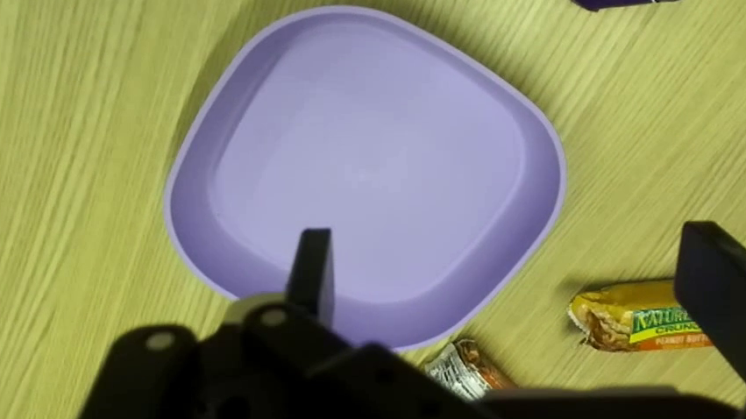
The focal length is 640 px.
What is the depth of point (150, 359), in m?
0.103
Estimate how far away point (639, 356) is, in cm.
42.2
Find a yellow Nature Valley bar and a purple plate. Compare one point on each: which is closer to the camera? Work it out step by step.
Yellow Nature Valley bar: at (630, 318), depth ≈ 38.8 cm
Purple plate: at (362, 136), depth ≈ 34.0 cm
Compare the depths: 34.0 < 38.8
Closer: purple plate
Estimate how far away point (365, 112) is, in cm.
33.3
